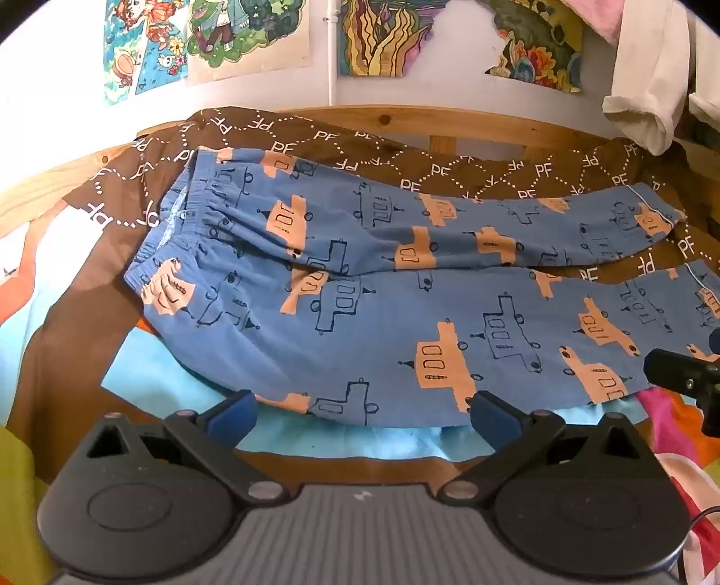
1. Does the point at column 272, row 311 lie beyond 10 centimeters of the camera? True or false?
true
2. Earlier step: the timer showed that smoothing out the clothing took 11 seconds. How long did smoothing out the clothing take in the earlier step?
Smoothing out the clothing took 11 seconds.
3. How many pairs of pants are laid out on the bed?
There is one pair of pants laid out on the bed.
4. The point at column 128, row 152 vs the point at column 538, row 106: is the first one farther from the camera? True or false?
false
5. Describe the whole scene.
A pair of blue pants with orange and dark outlined vehicle-like prints lies spread out on a bed with a brown patterned cover and colorful bedding. Behind it are a wooden bed frame and a white wall with several colorful pictures, and some pale fabric hangs at the upper right. A dark gripper with two open fingers is in the foreground.
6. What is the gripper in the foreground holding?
The gripper doesn't appear to be holding anything, as its fingers are open with nothing clamped between them.
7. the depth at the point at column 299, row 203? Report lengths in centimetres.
31.8 centimeters
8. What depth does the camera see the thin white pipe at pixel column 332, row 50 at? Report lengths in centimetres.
52.8 centimeters
